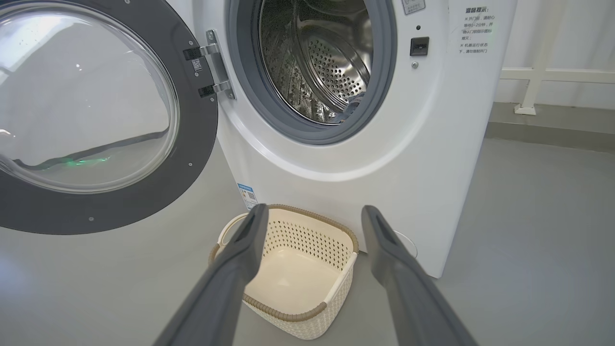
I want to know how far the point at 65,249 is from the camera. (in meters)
0.766
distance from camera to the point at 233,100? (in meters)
0.540
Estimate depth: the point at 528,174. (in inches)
29.3
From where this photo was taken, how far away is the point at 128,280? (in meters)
0.620
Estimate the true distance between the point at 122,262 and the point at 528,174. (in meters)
1.288
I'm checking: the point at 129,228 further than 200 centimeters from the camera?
no
